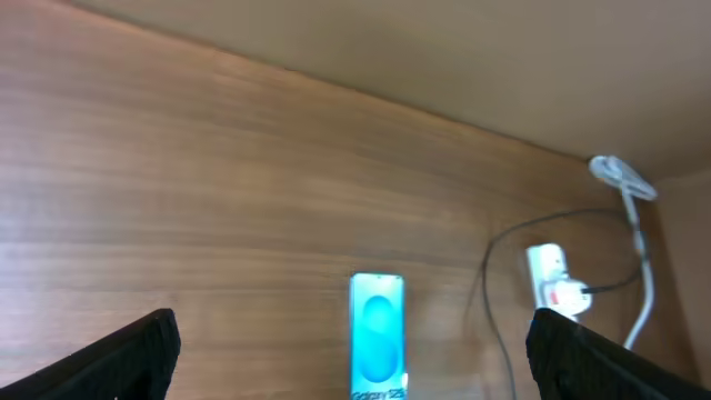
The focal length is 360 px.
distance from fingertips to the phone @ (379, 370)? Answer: 345 mm.
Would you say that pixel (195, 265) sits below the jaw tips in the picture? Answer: No.
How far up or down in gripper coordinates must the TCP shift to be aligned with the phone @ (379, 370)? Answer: Down 275 mm.
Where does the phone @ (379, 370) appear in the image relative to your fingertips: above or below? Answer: Below.
